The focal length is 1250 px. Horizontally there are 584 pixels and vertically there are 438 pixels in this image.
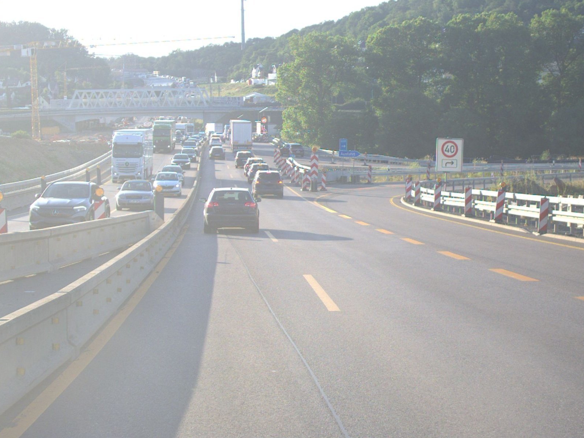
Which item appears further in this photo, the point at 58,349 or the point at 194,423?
the point at 58,349

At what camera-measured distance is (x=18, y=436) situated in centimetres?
793

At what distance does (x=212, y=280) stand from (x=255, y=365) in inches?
397

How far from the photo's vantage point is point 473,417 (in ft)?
28.2

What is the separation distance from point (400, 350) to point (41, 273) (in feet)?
35.0

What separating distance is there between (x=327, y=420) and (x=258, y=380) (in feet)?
5.80

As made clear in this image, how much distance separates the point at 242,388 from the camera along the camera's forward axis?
9.95 metres

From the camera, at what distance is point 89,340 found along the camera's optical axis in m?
11.9

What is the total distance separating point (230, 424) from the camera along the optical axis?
845 cm

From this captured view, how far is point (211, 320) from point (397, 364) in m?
4.14

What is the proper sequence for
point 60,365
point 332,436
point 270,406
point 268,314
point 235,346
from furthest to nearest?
point 268,314 → point 235,346 → point 60,365 → point 270,406 → point 332,436

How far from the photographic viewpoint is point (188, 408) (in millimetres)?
9012

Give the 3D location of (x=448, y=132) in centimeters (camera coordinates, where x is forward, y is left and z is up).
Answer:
(5970, -742, 409)

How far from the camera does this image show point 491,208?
2041 inches

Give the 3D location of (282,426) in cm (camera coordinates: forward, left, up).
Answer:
(828, 7, -136)

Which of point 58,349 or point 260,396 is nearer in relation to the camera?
point 260,396

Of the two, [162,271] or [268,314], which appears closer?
[268,314]

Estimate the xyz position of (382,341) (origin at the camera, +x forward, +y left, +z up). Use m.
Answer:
(13.23, -0.96, -1.28)

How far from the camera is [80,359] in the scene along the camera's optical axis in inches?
438

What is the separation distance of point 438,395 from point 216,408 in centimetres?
178

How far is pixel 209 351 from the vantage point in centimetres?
1212

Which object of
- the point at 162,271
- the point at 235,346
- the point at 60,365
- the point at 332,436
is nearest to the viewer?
the point at 332,436

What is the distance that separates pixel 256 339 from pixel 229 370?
227 cm
